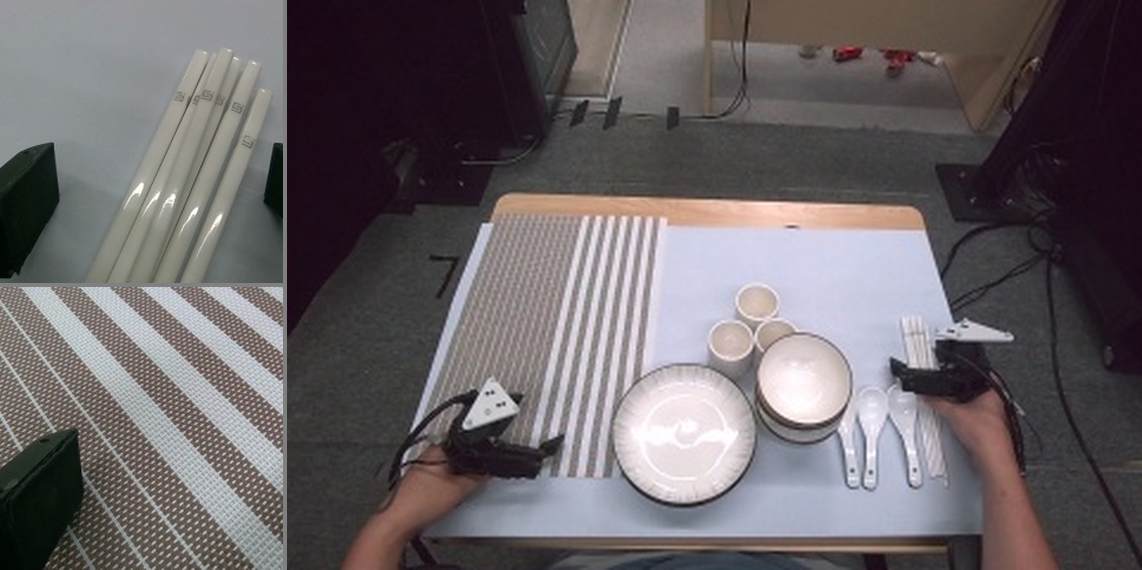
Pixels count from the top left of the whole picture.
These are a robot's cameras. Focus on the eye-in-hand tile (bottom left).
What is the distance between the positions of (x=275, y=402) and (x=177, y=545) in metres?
0.063

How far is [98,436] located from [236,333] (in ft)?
0.242

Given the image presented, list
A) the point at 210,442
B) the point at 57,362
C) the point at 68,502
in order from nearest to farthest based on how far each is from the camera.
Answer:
the point at 68,502 < the point at 210,442 < the point at 57,362

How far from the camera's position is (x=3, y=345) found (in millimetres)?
137

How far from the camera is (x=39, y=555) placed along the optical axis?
2.79 inches

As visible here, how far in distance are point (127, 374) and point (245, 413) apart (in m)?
0.049

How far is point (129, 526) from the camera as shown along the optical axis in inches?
3.74

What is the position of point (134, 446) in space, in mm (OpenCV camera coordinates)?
(-2, 6, 108)

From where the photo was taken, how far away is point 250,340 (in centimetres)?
12.4

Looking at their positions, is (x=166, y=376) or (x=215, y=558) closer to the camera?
(x=215, y=558)

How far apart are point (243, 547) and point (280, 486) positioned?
2.4 cm

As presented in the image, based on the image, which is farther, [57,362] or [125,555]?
[57,362]

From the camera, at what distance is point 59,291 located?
151 mm

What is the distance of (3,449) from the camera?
0.372ft

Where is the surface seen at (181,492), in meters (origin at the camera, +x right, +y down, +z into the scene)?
(0.013, 0.021, 0.098)

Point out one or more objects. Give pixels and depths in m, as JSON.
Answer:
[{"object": "brown-and-white striped woven placemat", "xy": [180, 400], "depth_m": 0.114}]

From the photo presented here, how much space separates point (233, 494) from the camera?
9.5 cm

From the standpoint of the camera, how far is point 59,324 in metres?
0.140
